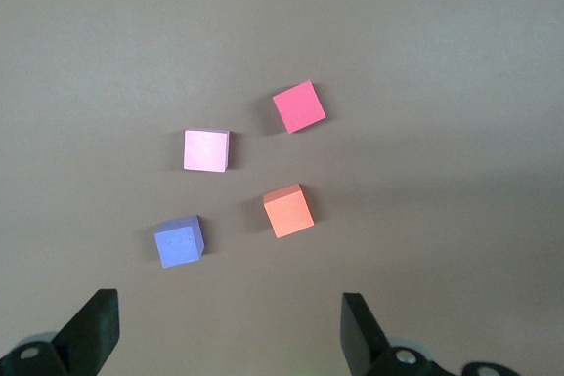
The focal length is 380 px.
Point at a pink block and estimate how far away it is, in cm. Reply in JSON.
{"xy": [297, 104], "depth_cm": 55.7}
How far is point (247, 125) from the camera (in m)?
0.62
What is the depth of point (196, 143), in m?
0.57
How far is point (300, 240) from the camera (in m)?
0.66
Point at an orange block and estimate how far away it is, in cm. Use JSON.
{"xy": [284, 204], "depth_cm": 58.6}
